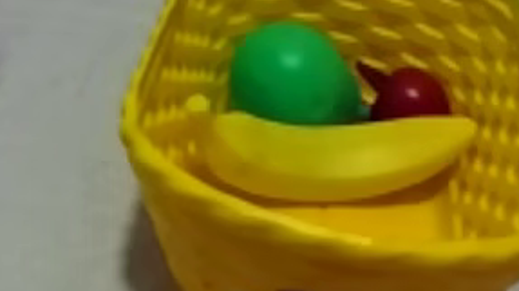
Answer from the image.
[request] Starting a slow downward pan at the top of the picture, which would a viewer see before the other: the yellow toy banana or the green fruit at pixel column 293, row 85?
[A] the yellow toy banana [B] the green fruit
[reply] B
[request] If this photo were rotated 180 degrees, which would then sit nearer the bottom edge, the green fruit at pixel column 293, row 85 or the yellow toy banana?
[A] the yellow toy banana [B] the green fruit
[reply] B
